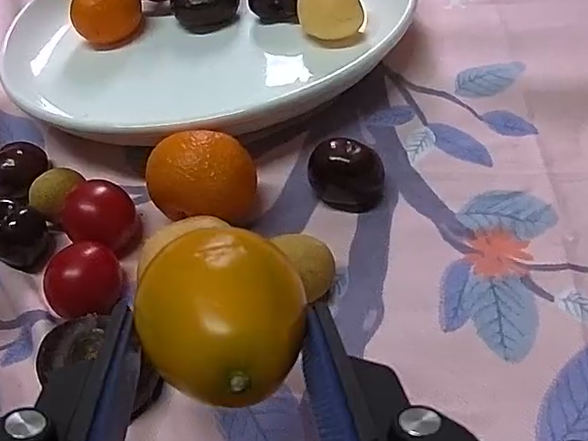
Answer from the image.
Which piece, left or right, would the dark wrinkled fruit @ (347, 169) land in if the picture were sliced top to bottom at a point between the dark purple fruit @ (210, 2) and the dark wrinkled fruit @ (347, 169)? right
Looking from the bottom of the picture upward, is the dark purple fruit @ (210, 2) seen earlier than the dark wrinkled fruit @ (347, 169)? no
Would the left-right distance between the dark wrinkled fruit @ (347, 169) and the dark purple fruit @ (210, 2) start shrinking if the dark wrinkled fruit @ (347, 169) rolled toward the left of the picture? yes
